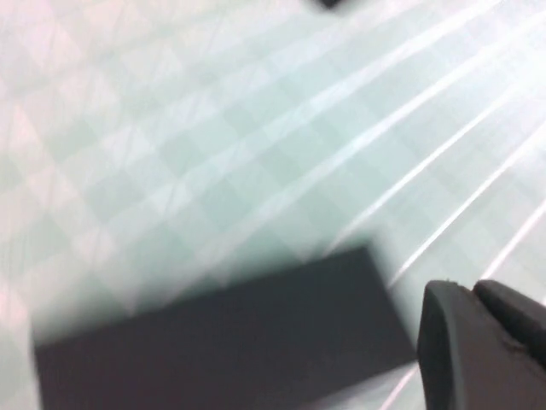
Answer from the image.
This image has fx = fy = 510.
what is distance of the point at (17, 73) to the camera
Measure in m.
0.324 m
what is distance of the point at (349, 248) to the camera
Measure in m.
0.317 m
what is distance of the point at (253, 246) to the camera
Measure in m.
0.305 m
what is distance of the point at (383, 78) to the camera
Measure in m.
0.413 m
what is distance of the point at (46, 318) to the camera
Measure in m.
0.257 m
what is distance of the point at (230, 105) to the camera
Measure in m.
0.357 m
